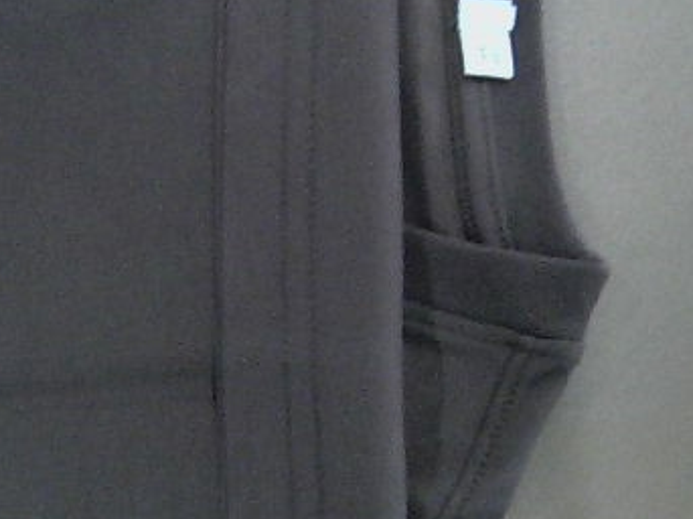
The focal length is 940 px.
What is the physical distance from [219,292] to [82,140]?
5.2 centimetres

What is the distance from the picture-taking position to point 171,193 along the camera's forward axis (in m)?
0.220

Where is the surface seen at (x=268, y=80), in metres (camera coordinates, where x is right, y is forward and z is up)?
(-0.018, 0.219, 0.042)

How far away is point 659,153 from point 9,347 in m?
0.162

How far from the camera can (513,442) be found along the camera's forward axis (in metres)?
0.223

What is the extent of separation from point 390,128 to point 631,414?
89mm

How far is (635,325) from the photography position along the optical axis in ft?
0.747

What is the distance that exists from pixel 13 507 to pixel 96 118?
9.3cm

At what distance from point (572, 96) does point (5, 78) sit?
138 millimetres

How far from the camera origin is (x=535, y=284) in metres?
0.224

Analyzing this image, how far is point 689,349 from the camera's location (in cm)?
22.8

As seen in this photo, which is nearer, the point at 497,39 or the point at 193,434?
the point at 193,434

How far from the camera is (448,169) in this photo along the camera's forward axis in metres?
0.227

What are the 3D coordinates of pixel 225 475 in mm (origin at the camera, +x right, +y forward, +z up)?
(-26, 199, -46)

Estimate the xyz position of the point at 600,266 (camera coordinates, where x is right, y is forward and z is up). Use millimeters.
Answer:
(60, 226, -2)

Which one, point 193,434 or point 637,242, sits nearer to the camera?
point 193,434

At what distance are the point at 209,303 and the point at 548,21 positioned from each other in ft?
0.352

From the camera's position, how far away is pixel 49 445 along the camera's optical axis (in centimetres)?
20.9

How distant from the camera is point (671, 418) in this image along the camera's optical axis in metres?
0.227

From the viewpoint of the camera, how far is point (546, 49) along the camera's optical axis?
0.232 m
